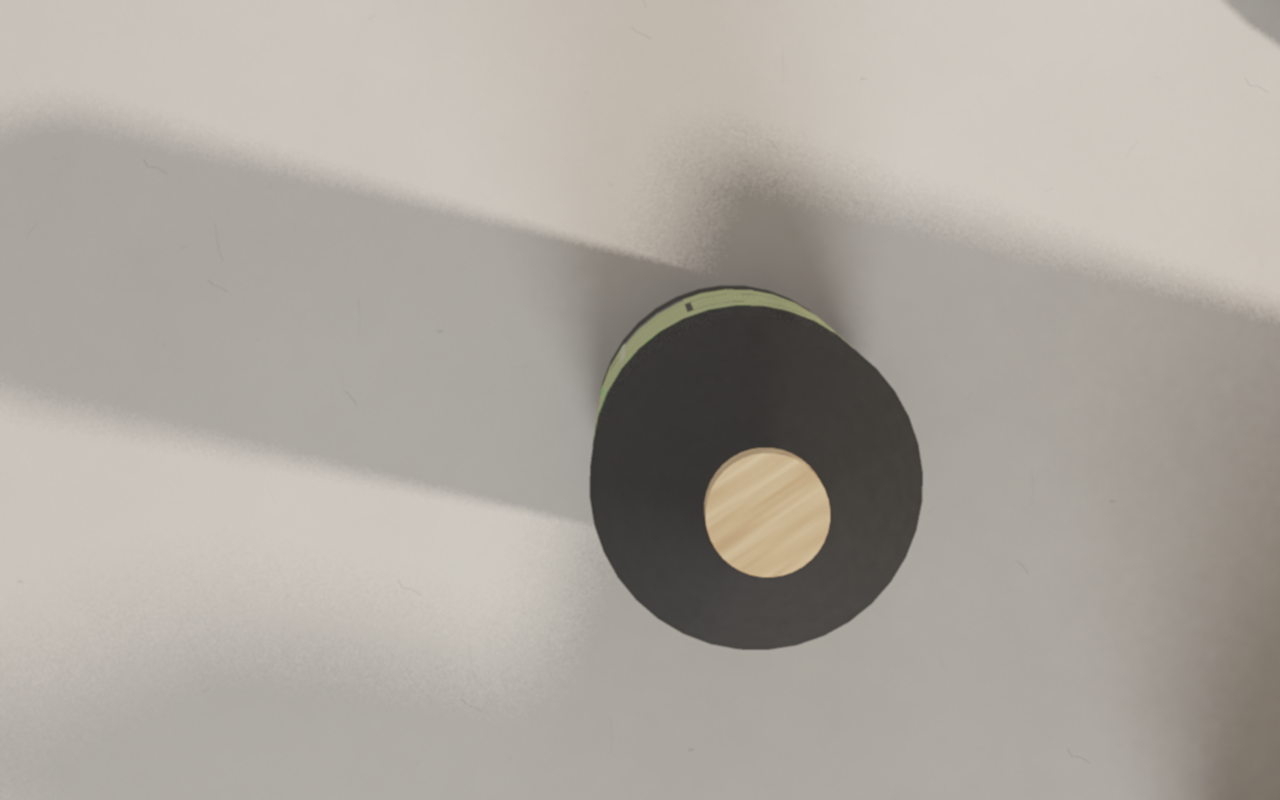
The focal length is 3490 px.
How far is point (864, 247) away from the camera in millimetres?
1146

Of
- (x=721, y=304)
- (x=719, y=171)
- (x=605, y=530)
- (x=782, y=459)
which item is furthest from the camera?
(x=719, y=171)

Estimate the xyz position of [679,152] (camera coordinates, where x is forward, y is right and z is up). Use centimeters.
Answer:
(114.4, 1.3, 8.1)

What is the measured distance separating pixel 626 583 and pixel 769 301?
14.8 centimetres

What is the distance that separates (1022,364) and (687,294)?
114 mm

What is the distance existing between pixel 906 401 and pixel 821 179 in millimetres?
78

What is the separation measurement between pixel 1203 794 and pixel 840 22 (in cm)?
28.3

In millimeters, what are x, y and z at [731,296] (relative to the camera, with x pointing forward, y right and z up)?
(1053, 28, 31)

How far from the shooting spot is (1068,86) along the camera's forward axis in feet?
3.75

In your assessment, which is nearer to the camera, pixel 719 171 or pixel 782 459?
pixel 782 459

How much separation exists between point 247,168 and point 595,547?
6.66 inches

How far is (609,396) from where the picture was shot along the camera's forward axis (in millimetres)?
957

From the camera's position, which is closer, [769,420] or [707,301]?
[769,420]

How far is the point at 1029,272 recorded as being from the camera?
114.7 cm

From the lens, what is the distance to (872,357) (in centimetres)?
114.9

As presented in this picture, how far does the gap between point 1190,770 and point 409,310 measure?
0.986 feet

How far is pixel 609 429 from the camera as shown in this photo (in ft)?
2.99

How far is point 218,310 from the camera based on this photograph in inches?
45.16

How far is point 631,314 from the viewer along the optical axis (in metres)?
1.15

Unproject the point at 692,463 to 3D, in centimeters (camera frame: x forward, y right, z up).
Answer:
(87.2, 1.3, -1.6)

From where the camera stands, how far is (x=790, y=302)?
3.582 feet

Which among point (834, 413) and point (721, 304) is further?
point (721, 304)

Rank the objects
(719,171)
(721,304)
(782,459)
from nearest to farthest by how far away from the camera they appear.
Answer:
(782,459) < (721,304) < (719,171)
